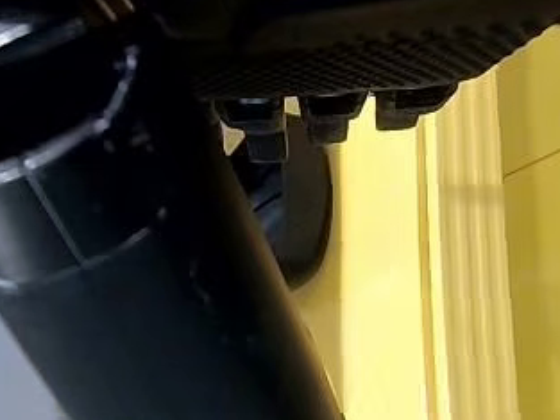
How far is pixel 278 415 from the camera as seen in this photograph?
0.066 m

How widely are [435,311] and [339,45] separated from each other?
266 millimetres

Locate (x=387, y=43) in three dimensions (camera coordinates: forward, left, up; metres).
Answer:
(0.065, -0.012, 0.018)

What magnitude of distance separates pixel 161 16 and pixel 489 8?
0.107 ft

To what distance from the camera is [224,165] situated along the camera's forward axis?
0.061m

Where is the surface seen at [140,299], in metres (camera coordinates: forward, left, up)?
(0.054, 0.014, -0.009)

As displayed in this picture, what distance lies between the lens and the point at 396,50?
0.067 m

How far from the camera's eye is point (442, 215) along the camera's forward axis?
0.322 metres

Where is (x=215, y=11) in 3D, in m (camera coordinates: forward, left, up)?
(0.056, 0.006, 0.019)

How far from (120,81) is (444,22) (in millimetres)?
34

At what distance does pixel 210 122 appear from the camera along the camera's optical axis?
6.3cm

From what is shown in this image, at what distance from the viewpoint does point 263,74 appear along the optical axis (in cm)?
7.2

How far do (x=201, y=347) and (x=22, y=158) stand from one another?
0.084ft

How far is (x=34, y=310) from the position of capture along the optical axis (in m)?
0.054

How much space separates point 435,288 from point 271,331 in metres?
0.264

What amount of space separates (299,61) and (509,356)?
29.0 cm

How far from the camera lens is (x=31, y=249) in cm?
5.1

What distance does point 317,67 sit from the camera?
2.82 inches
